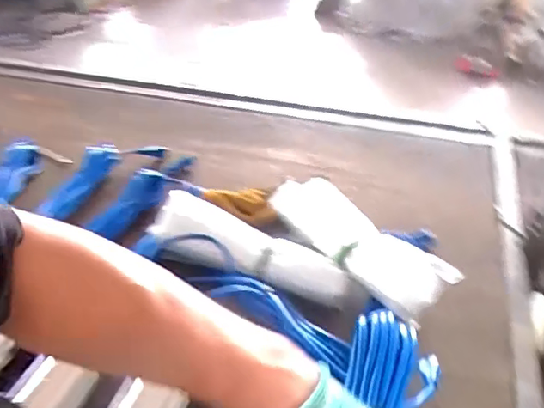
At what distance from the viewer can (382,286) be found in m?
0.830

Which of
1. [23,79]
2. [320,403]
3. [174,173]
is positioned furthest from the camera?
[23,79]

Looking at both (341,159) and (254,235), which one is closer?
(254,235)

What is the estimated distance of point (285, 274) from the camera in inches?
34.22

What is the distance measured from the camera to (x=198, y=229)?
2.815ft

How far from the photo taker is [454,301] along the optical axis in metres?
0.875

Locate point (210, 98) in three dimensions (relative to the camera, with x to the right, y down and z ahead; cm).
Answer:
(-15.1, -25.8, 134.9)

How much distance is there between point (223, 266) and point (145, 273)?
1.540 ft

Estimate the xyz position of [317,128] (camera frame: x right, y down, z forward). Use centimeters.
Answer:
(11.0, -18.4, 134.0)

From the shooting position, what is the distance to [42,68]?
1493mm

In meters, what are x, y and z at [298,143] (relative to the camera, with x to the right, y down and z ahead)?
(0.064, -0.147, 1.327)

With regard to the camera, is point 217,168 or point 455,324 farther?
point 217,168

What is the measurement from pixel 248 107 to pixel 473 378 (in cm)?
80.6

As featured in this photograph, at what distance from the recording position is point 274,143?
1.341 m

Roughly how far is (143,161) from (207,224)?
36.2 centimetres

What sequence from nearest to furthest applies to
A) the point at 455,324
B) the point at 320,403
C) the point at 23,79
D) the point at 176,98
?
the point at 320,403 → the point at 455,324 → the point at 176,98 → the point at 23,79

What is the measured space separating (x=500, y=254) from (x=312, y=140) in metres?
0.553

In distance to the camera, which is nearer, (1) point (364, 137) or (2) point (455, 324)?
(2) point (455, 324)

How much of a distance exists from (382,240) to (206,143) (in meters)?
0.527

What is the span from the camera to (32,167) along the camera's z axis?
1144 millimetres

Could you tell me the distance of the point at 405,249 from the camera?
81.5cm

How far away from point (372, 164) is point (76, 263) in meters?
0.963

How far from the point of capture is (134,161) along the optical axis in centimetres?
114.2
